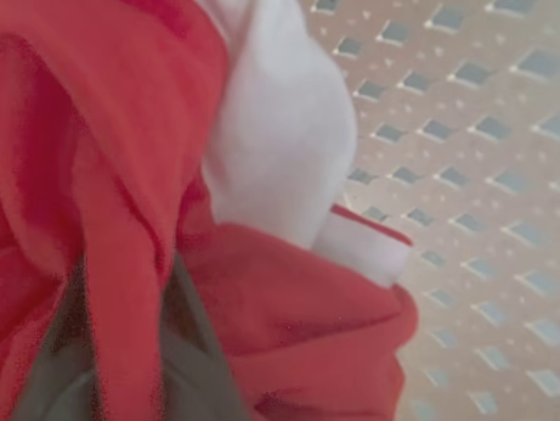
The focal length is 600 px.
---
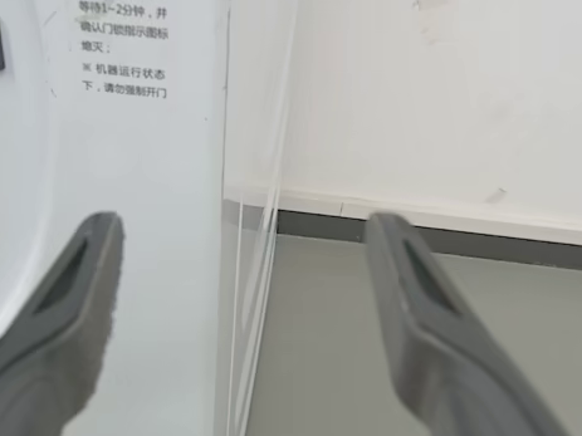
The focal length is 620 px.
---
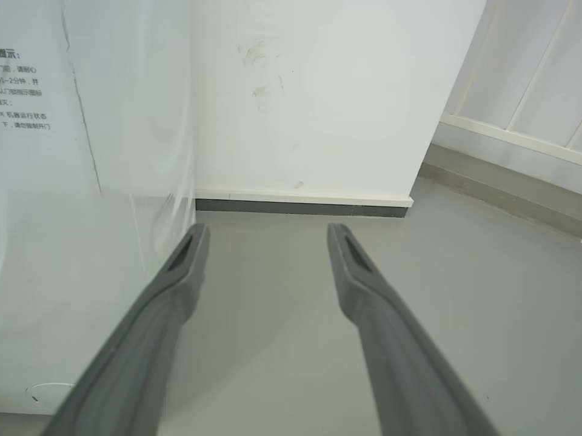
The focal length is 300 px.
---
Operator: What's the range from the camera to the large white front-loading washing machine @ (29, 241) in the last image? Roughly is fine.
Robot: Depth: 218 millimetres.
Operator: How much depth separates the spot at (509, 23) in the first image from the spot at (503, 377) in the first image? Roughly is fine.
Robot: About 37 millimetres further away.
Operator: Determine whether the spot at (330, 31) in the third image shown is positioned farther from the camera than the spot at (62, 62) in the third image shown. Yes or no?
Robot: yes
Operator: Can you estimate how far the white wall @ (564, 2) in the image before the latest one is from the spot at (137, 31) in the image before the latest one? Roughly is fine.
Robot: Around 690 millimetres, point to point.
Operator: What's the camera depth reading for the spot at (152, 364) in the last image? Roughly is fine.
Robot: I'd estimate 64 millimetres.
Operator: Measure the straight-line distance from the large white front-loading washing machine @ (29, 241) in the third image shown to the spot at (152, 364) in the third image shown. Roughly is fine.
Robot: It comes to 237 millimetres.
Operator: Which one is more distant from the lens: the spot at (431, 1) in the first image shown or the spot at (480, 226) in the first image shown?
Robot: I'd go with the spot at (480, 226) in the first image shown.
